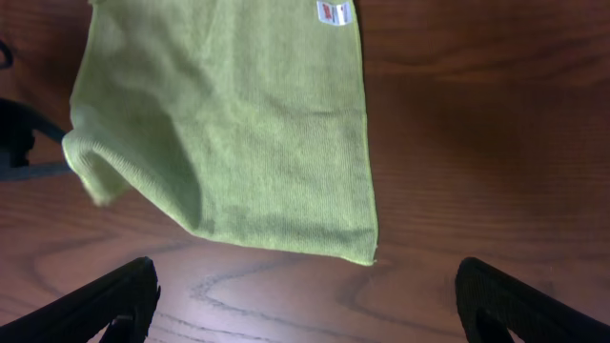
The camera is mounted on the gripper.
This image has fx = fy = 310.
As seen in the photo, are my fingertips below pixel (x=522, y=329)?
no
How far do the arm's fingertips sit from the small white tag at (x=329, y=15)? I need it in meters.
0.298 meters
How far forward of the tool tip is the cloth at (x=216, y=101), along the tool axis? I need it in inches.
9.8 inches
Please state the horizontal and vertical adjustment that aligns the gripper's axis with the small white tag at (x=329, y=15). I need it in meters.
right by 0.026 meters, then up by 0.084 meters
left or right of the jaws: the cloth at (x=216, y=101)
left
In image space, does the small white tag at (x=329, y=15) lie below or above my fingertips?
above
